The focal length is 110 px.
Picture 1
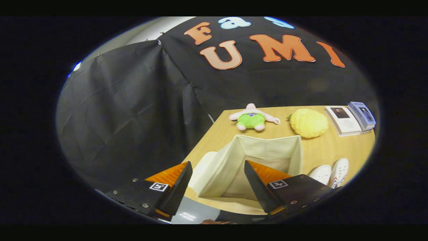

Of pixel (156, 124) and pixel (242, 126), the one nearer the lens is pixel (242, 126).
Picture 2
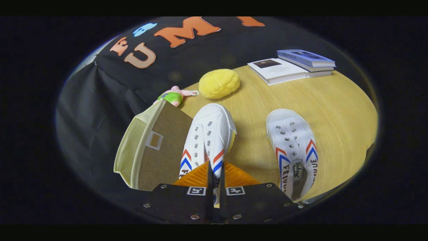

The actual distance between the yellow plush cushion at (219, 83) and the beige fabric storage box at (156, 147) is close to 21.0 cm.
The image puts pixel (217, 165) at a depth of 11.5 cm.
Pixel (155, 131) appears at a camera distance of 16.4 cm.
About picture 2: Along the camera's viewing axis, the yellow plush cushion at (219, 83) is 26.9 cm out.
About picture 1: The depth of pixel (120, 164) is 38.9 cm.
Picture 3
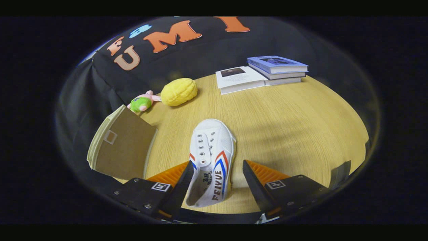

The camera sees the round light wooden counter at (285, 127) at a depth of 17.4 cm.
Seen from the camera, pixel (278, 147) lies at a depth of 15.3 cm.
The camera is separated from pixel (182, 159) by 19.4 cm.
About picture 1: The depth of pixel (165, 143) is 64.1 cm.
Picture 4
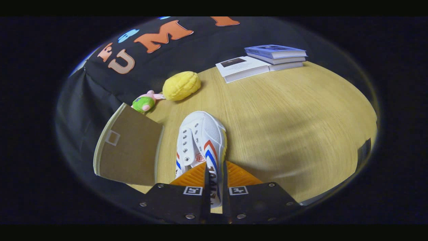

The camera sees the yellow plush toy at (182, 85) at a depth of 26.6 cm.
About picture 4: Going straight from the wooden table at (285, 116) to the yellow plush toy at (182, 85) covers 24.9 cm.
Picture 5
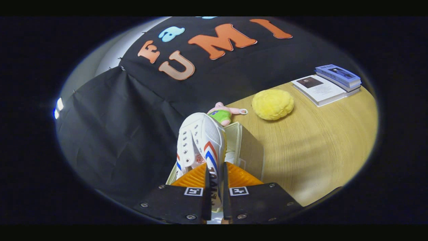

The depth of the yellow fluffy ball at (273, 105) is 25.5 cm.
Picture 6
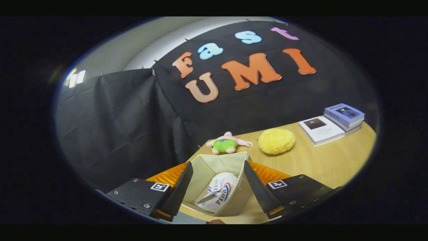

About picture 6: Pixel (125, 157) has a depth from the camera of 48.3 cm.
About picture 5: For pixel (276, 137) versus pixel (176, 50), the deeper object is pixel (176, 50).
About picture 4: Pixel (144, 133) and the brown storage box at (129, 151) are 6.4 cm apart.
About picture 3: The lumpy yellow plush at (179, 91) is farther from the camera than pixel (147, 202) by 23.8 cm.
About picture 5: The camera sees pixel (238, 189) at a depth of 7.0 cm.
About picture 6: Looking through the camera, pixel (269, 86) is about 51.5 cm away.
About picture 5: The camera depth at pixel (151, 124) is 69.6 cm.
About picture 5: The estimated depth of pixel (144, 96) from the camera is 67.4 cm.
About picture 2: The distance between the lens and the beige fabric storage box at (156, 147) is 15.6 cm.
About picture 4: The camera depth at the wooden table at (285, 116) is 15.8 cm.
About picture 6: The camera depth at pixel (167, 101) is 80.9 cm.
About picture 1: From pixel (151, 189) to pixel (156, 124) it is 61.0 cm.
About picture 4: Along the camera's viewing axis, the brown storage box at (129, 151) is 15.8 cm out.
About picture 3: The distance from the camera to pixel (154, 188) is 6.3 cm.
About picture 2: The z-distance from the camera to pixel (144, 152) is 13.5 cm.
